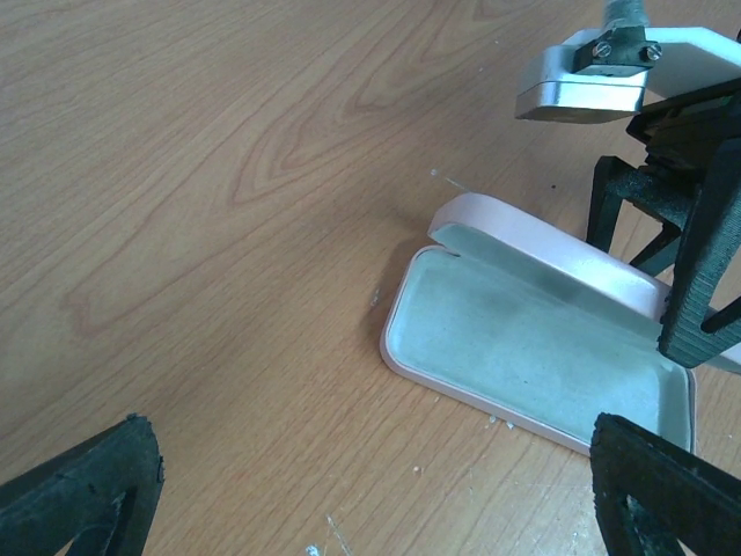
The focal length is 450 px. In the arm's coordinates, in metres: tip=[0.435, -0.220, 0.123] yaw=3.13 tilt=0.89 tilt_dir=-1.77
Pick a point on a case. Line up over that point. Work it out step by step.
Case: pixel (515, 319)
Where the gripper would land: (315, 469)
Error right in the picture ≈ 0.103 m
Error up in the picture ≈ 0.075 m
Picture right, in the arm's axes = (cos(yaw), sin(yaw)) = (cos(3.13), sin(3.13)) = (-1.000, 0.012)
Picture up, in the arm's axes = (-sin(yaw), cos(yaw)) = (-0.012, -1.000)
Move = error right × picture right + error up × picture up = 0.103 × (-1.000, 0.012) + 0.075 × (-0.012, -1.000) = (-0.104, -0.074) m
New position = tip + move = (0.435, -0.220) + (-0.104, -0.074) = (0.331, -0.294) m
Distance to move = √((-0.104)² + (-0.074)²) = 0.128 m
Lined up before the move (within 0.02 m)? 0.128 ≥ 0.02, so no
